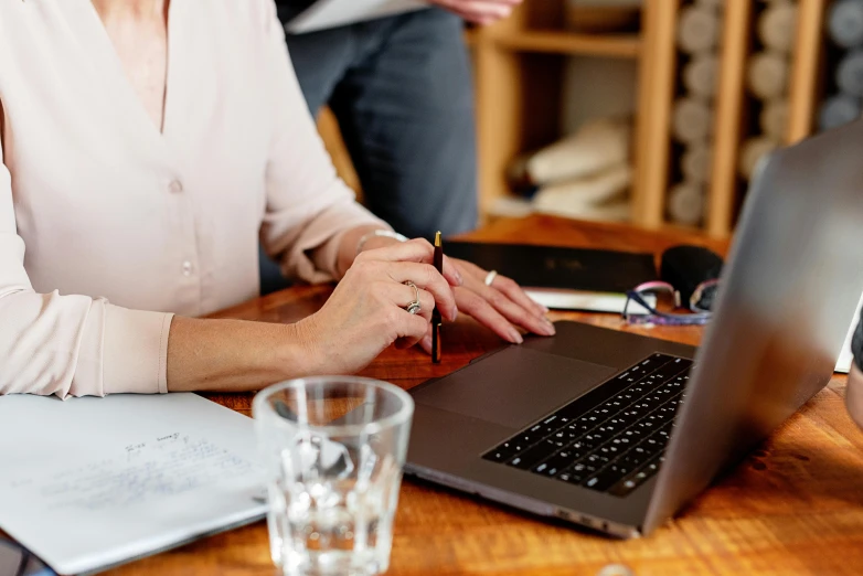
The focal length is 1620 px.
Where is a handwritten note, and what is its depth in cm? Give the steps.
Pixel: (144, 473)
Edges: (13, 482), (247, 460)
Span in the image = sqrt((247 - 13)**2 + (482 - 460)**2) = 235 px
Real span ~ 20.0 cm
Distance = focal length * real span / span in the image = 1620 * 20.0 / 235 = 137.9 cm
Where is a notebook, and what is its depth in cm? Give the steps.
Pixel: (565, 274)
Edges: (444, 249), (653, 298)
Span in the image = sqrt((653 - 444)**2 + (298 - 249)**2) = 215 px
Real span ~ 25.2 cm
Distance = focal length * real span / span in the image = 1620 * 25.2 / 215 = 189.9 cm
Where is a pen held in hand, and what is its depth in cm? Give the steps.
Pixel: (436, 311)
Edges: (435, 363), (439, 231)
Span in the image = sqrt((439 - 435)**2 + (363 - 231)**2) = 132 px
Real span ~ 13.5 cm
Distance = focal length * real span / span in the image = 1620 * 13.5 / 132 = 165.7 cm
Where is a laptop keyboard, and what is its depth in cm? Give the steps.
Pixel: (606, 429)
Edges: (491, 460), (688, 379)
Span in the image = sqrt((688 - 491)**2 + (460 - 379)**2) = 213 px
Real span ~ 18.9 cm
Distance = focal length * real span / span in the image = 1620 * 18.9 / 213 = 143.7 cm
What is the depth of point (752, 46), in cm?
301.9
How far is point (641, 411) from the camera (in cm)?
149.8
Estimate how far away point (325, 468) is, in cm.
127.9
